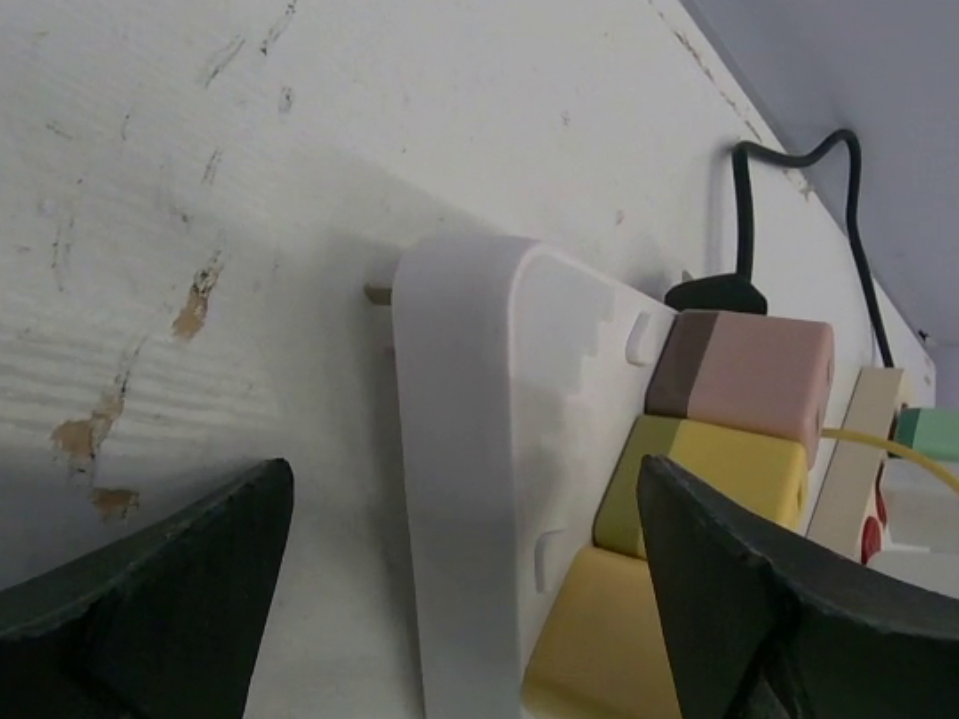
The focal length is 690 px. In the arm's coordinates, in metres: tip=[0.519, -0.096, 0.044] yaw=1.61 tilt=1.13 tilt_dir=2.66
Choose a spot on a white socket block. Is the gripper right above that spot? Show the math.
White socket block: pixel (940, 572)
Spot straight below the gripper: (465, 469)
Gap right in the image ≈ 0.325 m
Gap up in the image ≈ -0.077 m
Image right, in the arm's axes = (cos(yaw), sin(yaw)) = (cos(1.61), sin(1.61)) = (-0.039, 0.999)
Image up, in the arm's axes = (-sin(yaw), cos(yaw)) = (-0.999, -0.039)
Move = gap right × image right + gap up × image up = 0.325 × (-0.039, 0.999) + (-0.077) × (-0.999, -0.039) = (0.064, 0.328) m
New position = tip + move = (0.519, -0.096) + (0.064, 0.328) = (0.583, 0.232) m
Distance to move = √(0.064² + 0.328²) = 0.334 m
Lined up (within 0.02 m)? 0.334 ≥ 0.02, so no
